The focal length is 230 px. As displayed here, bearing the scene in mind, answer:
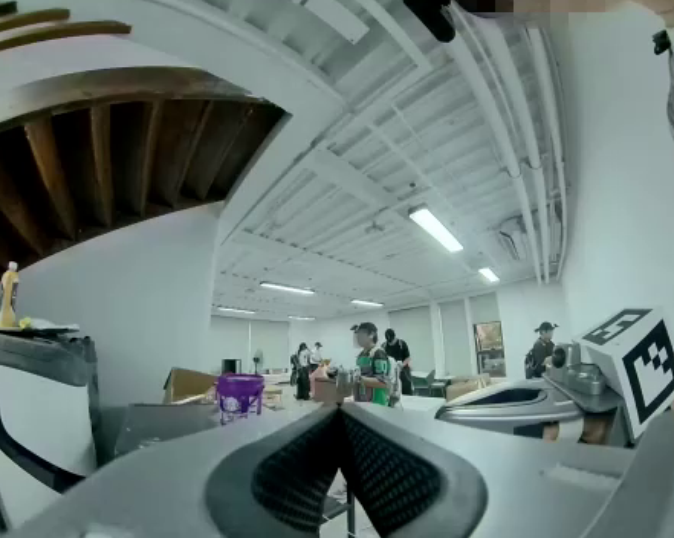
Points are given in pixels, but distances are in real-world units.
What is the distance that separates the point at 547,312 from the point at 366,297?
14.332 feet

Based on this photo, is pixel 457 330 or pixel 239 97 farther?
pixel 457 330

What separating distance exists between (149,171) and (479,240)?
383.2 cm

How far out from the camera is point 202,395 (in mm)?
1112

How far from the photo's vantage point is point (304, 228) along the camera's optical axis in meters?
3.014

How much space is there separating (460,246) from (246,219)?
8.183 ft

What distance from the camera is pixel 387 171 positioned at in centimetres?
206.4

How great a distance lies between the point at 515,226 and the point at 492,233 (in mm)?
393

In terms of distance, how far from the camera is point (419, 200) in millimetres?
2328

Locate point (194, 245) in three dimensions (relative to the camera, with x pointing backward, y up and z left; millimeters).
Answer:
(-1887, 233, 1275)

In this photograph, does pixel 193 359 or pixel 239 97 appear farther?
pixel 193 359

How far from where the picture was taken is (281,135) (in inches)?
53.65

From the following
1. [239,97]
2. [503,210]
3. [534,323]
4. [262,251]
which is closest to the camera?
[239,97]

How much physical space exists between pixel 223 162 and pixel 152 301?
4.196ft

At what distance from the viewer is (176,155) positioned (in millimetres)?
1230

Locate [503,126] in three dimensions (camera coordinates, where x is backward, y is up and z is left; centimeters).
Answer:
(-108.2, 85.4, -96.3)

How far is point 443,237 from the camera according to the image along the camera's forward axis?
245.5cm

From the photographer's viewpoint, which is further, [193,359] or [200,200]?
[200,200]

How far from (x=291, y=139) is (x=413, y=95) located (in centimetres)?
86.9

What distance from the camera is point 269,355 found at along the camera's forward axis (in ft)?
19.286

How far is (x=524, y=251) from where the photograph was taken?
3.129 meters

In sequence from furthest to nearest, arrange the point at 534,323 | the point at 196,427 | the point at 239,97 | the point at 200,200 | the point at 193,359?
the point at 534,323 > the point at 200,200 > the point at 193,359 > the point at 239,97 > the point at 196,427

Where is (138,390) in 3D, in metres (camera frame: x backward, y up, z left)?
(-1.258, -0.881, 1.497)
